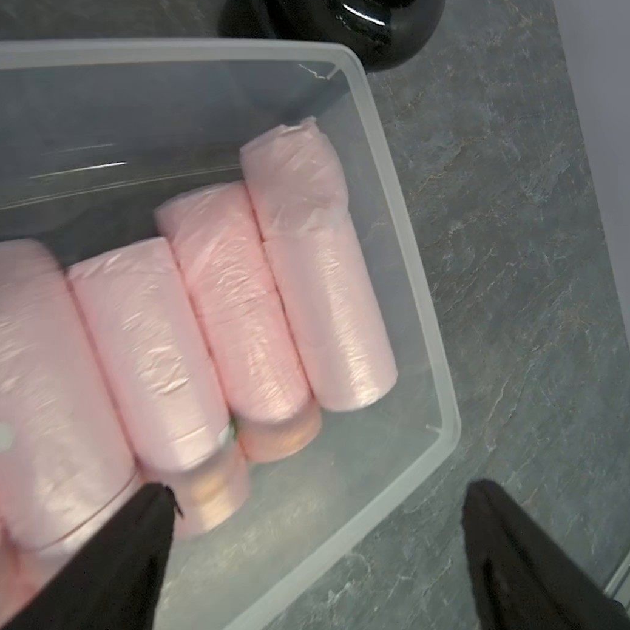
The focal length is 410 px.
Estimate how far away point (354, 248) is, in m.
0.20
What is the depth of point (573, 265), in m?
0.44
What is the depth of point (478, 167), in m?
0.36
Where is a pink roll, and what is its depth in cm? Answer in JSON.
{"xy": [292, 169], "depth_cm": 18.7}
